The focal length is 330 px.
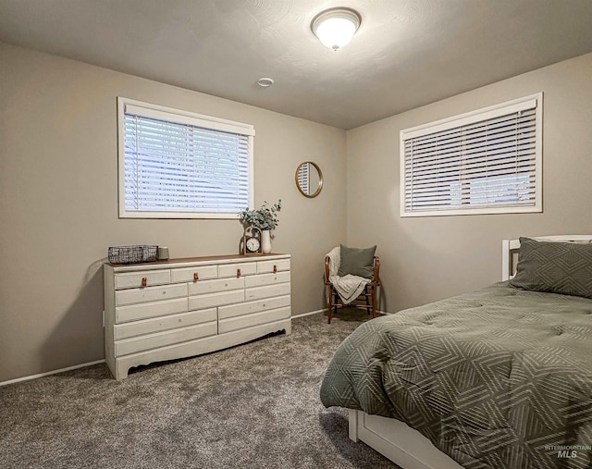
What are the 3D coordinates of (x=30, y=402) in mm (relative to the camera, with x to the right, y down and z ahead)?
(-1745, 1108, 2164)

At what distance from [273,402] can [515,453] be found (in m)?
1.42

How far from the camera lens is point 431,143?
380 cm

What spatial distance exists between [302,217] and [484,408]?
3269mm

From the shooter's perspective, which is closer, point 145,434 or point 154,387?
point 145,434

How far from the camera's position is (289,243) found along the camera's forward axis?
13.6ft

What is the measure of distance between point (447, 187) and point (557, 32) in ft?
5.35

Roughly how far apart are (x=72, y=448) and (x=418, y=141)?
408 cm

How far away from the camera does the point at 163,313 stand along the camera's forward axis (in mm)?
2721

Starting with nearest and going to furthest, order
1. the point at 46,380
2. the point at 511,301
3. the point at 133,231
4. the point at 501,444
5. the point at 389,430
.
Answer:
the point at 501,444
the point at 389,430
the point at 511,301
the point at 46,380
the point at 133,231

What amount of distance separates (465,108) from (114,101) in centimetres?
343

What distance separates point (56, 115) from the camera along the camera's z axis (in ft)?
8.66

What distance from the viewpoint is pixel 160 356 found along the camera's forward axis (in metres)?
2.71

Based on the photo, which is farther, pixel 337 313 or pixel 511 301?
pixel 337 313

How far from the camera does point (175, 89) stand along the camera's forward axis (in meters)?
3.23

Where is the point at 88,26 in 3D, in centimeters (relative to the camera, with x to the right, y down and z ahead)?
(-142, -142, 225)

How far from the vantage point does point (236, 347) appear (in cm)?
316

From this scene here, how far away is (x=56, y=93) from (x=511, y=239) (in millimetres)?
4184

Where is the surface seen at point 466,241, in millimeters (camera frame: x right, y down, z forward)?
(1809, 78, 3484)

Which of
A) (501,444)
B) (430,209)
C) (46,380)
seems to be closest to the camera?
(501,444)

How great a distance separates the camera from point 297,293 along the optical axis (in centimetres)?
423

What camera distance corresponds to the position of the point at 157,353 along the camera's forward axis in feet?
8.84
